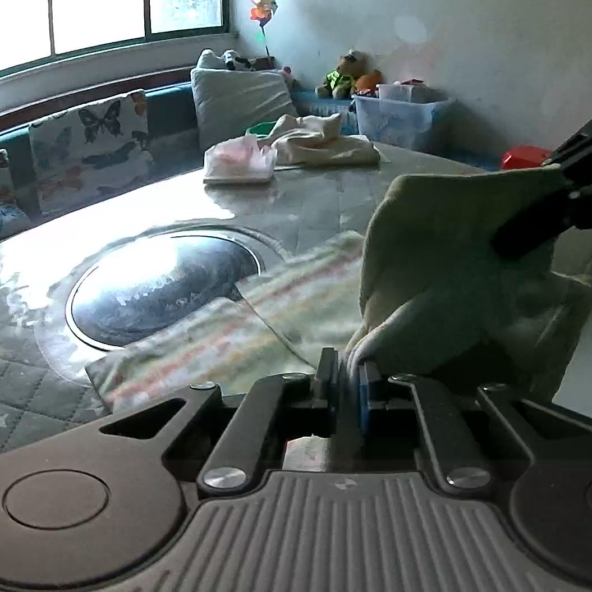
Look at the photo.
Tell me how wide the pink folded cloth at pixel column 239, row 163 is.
About 8.4 cm, judging by the image.

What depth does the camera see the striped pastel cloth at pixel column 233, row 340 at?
It's about 33.5 cm away.

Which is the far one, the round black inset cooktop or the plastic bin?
Probably the plastic bin.

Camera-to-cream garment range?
Close to 18.5 cm.

